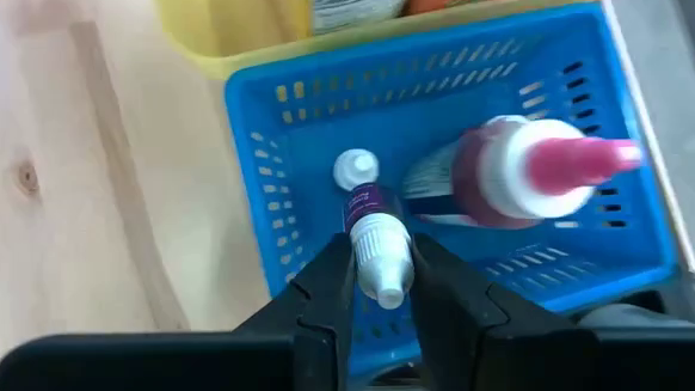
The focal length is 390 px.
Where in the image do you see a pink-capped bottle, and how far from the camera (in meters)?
(533, 171), 0.099 meters

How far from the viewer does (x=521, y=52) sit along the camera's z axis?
0.172 m

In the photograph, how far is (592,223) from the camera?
0.173 metres

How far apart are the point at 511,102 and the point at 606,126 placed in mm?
53

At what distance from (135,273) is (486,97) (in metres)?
0.196

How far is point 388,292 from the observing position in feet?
0.281

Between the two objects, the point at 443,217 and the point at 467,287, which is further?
the point at 443,217

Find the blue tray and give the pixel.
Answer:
[283,184]

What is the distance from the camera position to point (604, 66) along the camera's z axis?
151 mm

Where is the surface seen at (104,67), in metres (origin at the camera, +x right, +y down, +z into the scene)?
(-0.119, -0.063, 0.188)

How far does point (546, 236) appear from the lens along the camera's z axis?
198 mm

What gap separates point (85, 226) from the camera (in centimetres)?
18.4

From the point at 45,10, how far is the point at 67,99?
1.80 inches

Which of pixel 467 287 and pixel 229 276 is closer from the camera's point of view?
pixel 467 287

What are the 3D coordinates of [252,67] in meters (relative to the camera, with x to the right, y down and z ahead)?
(-0.034, -0.045, 0.137)

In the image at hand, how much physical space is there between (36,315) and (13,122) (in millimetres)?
91

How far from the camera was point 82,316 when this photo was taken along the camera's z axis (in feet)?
0.596

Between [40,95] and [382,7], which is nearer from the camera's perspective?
[382,7]

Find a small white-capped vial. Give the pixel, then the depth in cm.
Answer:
(377, 240), 9.7 cm

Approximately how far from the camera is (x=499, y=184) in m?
0.106
